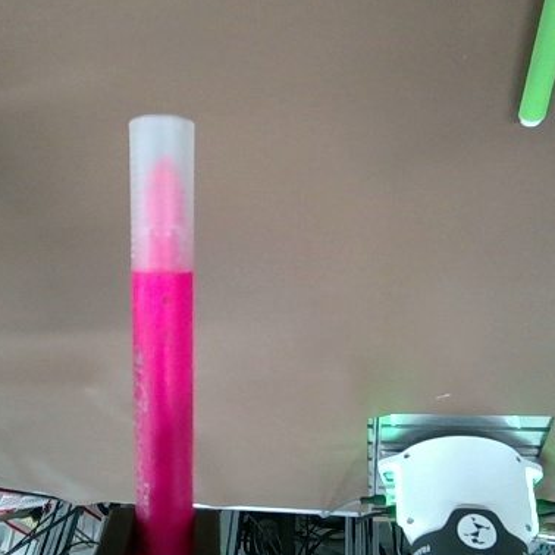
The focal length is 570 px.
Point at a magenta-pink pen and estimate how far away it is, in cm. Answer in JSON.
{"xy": [162, 140], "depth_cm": 12.9}
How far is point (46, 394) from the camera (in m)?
0.729
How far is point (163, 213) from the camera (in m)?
0.132
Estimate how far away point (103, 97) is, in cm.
40.7
